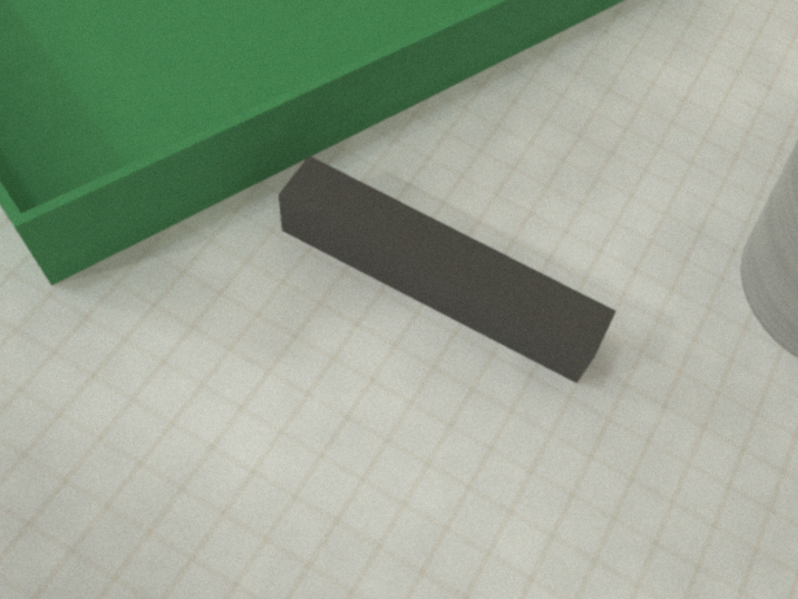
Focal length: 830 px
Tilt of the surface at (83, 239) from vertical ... 0 deg
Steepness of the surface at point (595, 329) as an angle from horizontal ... 0 deg
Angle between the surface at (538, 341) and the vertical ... 0 deg
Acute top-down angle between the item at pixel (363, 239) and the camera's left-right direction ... 29 deg
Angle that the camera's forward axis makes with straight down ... 28 deg
